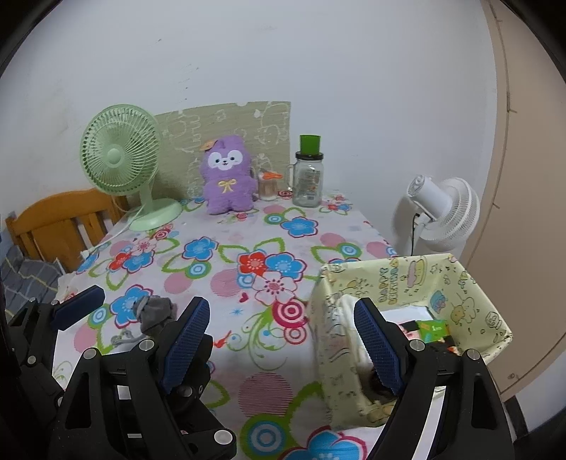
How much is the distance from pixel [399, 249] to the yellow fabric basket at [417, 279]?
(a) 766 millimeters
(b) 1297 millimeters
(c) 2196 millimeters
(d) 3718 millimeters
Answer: a
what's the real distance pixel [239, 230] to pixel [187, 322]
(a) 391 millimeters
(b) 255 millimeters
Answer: a
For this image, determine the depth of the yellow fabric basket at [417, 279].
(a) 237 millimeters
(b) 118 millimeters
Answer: a
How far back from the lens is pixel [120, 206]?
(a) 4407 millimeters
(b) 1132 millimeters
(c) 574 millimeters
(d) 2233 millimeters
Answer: c
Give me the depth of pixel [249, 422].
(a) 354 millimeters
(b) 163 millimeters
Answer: b
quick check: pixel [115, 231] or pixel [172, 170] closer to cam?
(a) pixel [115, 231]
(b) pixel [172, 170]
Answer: a
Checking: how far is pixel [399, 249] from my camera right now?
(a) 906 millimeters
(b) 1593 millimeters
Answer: a
